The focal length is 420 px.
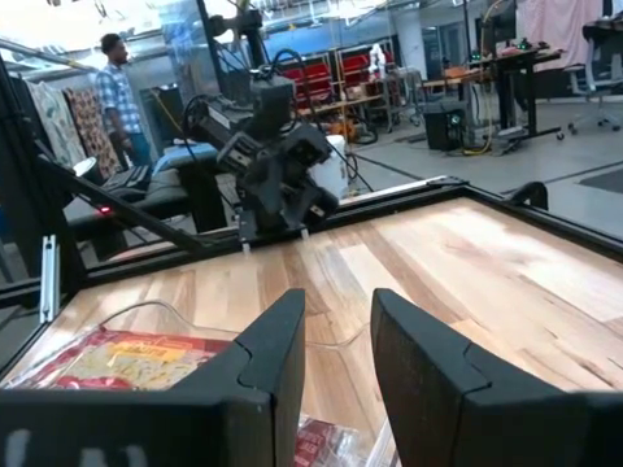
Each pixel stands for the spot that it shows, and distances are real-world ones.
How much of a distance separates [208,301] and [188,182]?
0.719 metres

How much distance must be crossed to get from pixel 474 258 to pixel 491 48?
533.2 cm

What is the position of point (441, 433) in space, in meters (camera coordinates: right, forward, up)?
(0.020, 0.065, -0.031)

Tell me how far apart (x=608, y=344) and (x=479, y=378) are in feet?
1.211

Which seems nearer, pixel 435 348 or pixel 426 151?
pixel 435 348

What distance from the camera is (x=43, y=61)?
4.424 metres

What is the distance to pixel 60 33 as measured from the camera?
14.332 feet

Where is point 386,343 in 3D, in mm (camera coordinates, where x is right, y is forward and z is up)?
(16, 90, -23)

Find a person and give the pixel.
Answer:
(118,79)

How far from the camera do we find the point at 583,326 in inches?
14.84

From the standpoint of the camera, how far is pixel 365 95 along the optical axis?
5.617m

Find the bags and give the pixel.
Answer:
(133,363)

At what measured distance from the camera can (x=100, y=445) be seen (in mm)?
34

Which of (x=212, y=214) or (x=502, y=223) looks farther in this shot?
(x=212, y=214)

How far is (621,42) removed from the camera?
4.759 metres

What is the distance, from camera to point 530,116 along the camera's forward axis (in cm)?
493.0

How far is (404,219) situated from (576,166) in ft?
11.274

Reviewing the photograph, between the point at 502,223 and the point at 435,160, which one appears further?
the point at 435,160

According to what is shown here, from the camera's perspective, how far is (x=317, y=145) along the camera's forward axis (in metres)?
0.598
